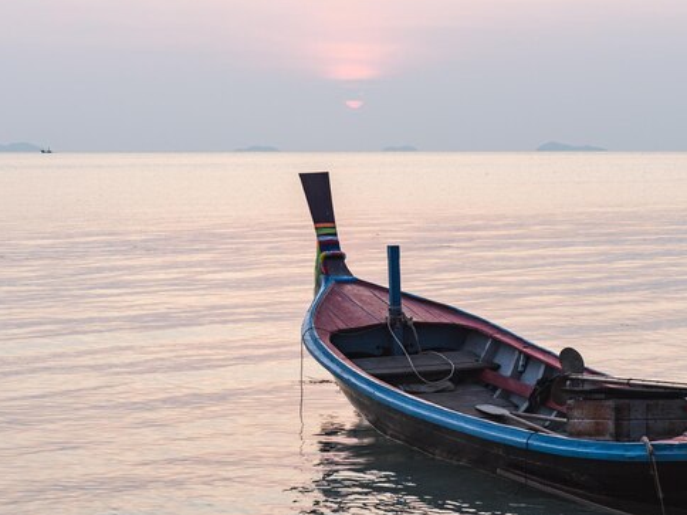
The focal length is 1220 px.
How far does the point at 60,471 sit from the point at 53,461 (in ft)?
1.72

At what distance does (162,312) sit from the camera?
1166 inches

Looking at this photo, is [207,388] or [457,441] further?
[207,388]

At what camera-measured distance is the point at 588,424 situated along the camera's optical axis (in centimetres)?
1259

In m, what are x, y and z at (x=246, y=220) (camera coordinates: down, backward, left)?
(-2.07, -68.57, 5.46)

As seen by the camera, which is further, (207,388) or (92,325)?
(92,325)

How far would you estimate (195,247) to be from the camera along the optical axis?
162 ft

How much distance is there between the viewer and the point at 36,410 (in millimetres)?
19065

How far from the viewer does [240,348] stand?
2469 cm

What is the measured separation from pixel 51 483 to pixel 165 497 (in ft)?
5.28

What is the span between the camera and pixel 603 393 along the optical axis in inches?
499

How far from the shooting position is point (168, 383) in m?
21.2

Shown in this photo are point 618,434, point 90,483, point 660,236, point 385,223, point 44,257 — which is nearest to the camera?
point 618,434

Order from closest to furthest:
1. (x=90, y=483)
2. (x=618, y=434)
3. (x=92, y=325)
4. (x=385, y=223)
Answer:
(x=618, y=434), (x=90, y=483), (x=92, y=325), (x=385, y=223)

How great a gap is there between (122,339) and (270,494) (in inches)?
457

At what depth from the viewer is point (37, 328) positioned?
2714 cm

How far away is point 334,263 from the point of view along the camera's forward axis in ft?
67.3

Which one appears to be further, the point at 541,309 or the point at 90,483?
the point at 541,309

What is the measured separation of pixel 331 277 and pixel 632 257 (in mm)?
24496

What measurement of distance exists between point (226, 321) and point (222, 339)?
8.48 ft

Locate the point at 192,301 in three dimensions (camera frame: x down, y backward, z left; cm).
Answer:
(115, -3185, 394)

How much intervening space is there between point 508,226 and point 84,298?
105 ft

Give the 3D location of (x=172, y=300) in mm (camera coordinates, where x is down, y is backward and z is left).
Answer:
(1118, -32077, 4486)
